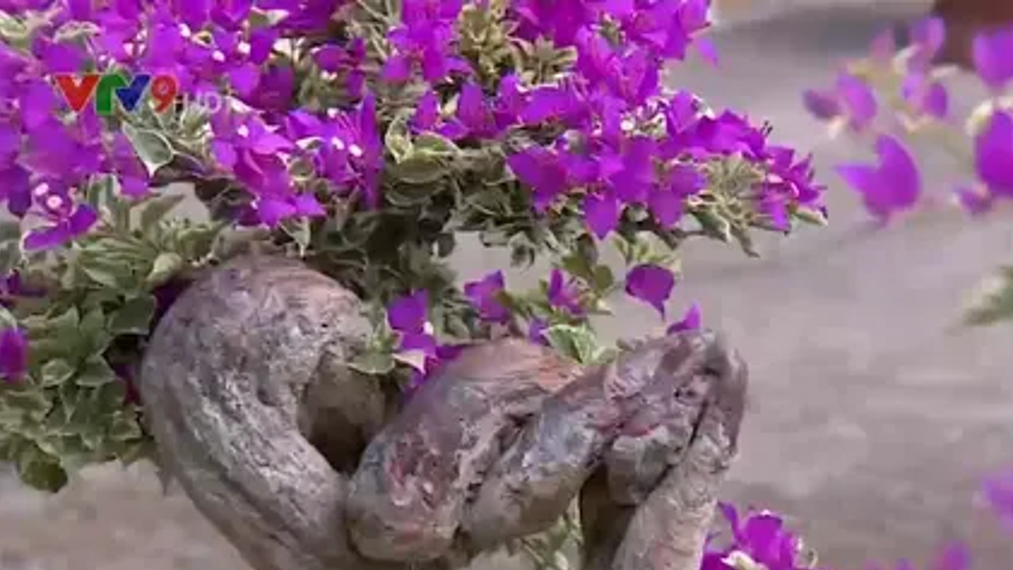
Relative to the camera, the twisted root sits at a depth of 1.134 meters.
